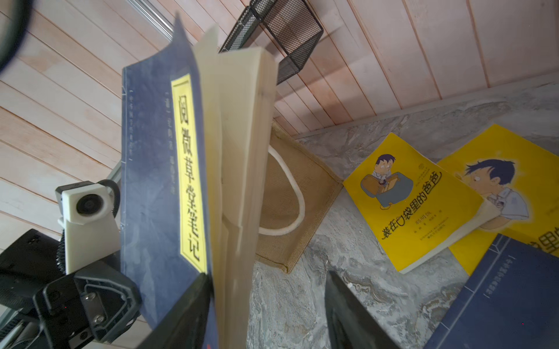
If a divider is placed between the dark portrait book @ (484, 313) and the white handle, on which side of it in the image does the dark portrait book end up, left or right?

right

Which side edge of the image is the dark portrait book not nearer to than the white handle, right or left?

left

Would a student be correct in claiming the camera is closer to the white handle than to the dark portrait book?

no

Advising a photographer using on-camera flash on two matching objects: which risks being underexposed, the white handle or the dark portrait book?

the white handle

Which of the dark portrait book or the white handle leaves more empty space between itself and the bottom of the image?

the white handle

